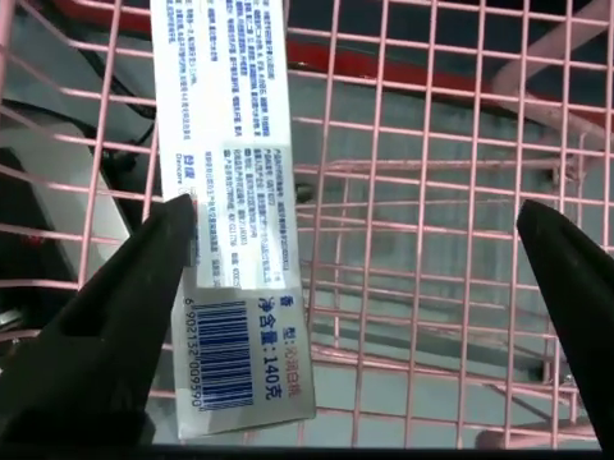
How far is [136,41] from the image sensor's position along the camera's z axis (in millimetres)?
836

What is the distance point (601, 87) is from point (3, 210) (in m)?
0.988

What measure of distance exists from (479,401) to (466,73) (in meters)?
0.613

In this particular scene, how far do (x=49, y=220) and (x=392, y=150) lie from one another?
1.932 ft

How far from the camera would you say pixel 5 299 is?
639 millimetres

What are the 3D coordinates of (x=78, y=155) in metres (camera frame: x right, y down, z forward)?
(-0.322, -0.105, 0.599)

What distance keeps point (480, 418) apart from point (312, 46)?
771mm

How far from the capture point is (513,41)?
71.4cm

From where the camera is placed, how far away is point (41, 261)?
0.592 metres

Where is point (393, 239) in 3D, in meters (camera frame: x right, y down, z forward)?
(0.162, 0.019, 0.806)

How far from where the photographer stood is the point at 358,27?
0.729m

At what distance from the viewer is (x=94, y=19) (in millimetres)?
806

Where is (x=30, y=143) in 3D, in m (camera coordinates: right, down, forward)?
(-0.393, -0.122, 0.603)

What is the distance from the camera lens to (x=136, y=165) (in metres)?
0.667

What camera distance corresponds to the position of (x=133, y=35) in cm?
83.1

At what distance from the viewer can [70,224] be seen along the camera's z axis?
589mm

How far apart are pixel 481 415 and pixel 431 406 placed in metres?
0.105
